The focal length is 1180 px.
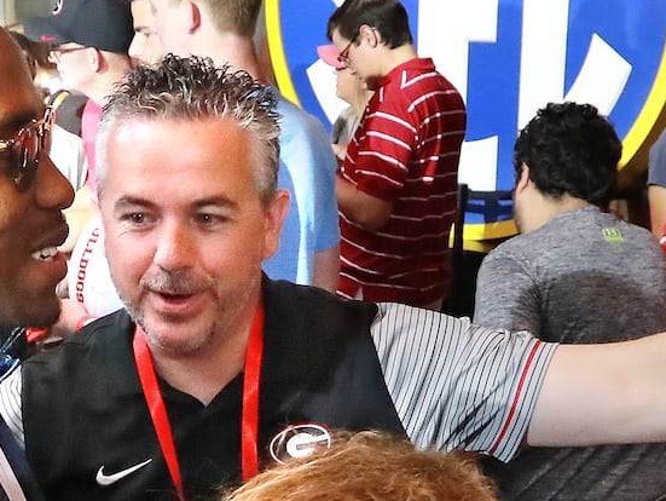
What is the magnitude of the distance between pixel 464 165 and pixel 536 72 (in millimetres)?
503

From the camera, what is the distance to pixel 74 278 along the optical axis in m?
2.18

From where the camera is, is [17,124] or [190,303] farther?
[190,303]

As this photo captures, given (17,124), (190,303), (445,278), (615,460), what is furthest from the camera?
(445,278)

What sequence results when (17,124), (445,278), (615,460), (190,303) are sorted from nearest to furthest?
(17,124)
(190,303)
(615,460)
(445,278)

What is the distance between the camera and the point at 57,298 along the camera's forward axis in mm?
1207

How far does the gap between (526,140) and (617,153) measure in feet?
0.63

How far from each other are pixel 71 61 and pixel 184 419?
7.18 ft

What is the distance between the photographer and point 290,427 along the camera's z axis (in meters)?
1.46

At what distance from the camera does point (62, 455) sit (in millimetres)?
1477

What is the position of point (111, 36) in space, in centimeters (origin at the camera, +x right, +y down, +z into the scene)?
(-63, -60, 354)

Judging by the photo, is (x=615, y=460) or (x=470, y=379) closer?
(x=470, y=379)

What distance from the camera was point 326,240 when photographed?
8.73 ft

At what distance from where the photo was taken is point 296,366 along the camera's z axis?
4.93 ft

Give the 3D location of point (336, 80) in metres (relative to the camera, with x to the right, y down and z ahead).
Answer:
(0.01, -0.47, 3.40)

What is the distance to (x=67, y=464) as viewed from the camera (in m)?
1.47

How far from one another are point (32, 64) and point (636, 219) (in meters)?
3.34

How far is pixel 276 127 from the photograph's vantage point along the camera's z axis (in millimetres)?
1575

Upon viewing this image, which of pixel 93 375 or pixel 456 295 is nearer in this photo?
pixel 93 375

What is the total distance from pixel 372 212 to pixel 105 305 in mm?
1267

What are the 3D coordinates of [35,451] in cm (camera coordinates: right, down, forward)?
(-37, 25, 148)

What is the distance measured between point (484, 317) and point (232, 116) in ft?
3.27

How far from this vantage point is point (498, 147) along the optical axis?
117 inches
